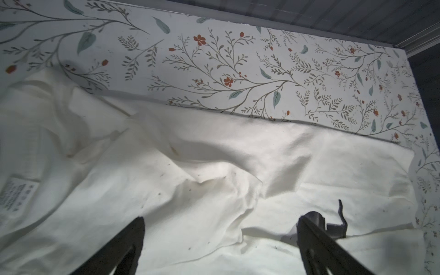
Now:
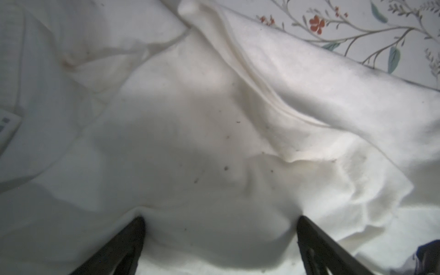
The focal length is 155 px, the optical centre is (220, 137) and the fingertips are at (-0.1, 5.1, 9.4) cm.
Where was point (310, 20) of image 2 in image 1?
[224, 79]
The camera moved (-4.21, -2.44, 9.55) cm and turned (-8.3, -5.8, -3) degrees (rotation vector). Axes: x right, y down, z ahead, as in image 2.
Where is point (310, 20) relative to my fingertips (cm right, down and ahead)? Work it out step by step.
Match in image 1: (224, 79)
Lens distortion: small
Without the rotation = (224, 79) rotated by (8.3, 5.8, 3) degrees = (245, 52)
Shift in x = 245 − 310 = -65 px
Pixels from centre = 245 − 220 = 25 px
Depth = (focal length × move right − pixels from centre × move ahead) / shift = (155 × (-4.21) − 25 × 9.55) / (-65) = (-652.55 − 238.75) / (-65) = -891.3 / (-65) = 13.7 cm
Right of the camera ≈ 8.0 cm
Down from the camera ≈ -9.7 cm
From the fingertips = (right, down, depth) − fingertips = (8.0, -9.7, 13.7) − (-0.1, 5.1, 9.4) = (8.1, -14.8, 4.3) cm
Would the fingertips close on that exact spot? no
